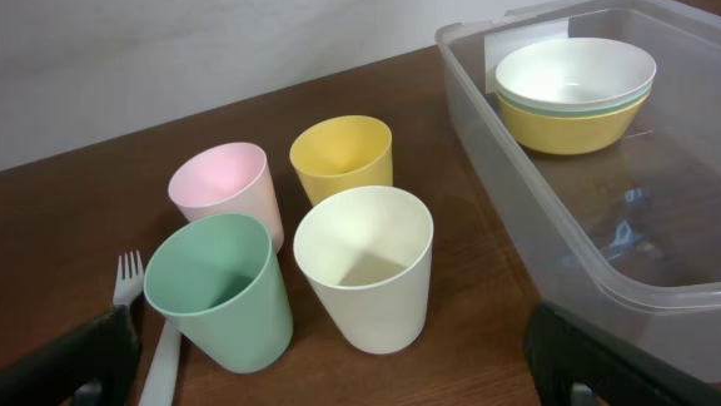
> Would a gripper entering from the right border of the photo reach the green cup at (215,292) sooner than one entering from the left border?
no
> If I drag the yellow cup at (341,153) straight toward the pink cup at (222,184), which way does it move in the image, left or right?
left
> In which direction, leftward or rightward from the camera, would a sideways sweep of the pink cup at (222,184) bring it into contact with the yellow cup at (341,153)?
rightward
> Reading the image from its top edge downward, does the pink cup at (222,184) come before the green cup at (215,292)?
yes
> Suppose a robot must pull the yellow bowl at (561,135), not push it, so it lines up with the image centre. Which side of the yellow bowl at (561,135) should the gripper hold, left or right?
left
